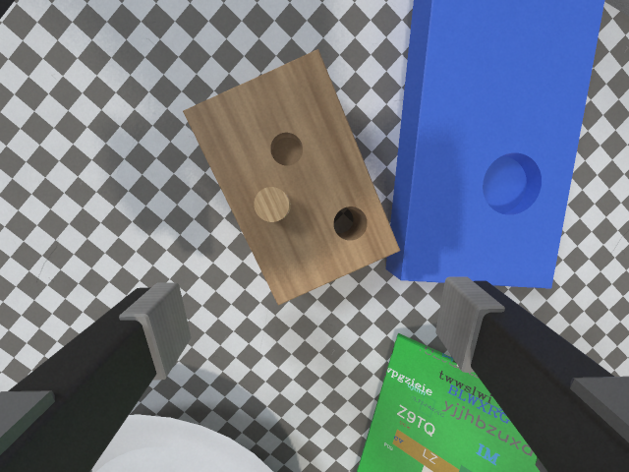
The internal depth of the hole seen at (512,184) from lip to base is 7mm.
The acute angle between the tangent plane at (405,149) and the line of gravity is 0 deg.
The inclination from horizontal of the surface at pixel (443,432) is 34 deg.
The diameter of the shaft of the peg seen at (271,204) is 12mm.
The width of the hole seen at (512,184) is 26mm.
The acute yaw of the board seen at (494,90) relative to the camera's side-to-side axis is 86 deg.
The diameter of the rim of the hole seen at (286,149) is 12mm.
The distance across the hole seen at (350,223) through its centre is 13mm.
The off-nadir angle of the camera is 7 deg.
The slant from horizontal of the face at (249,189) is 0 deg.
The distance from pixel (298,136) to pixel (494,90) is 81mm.
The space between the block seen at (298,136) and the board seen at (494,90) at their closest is 5mm.
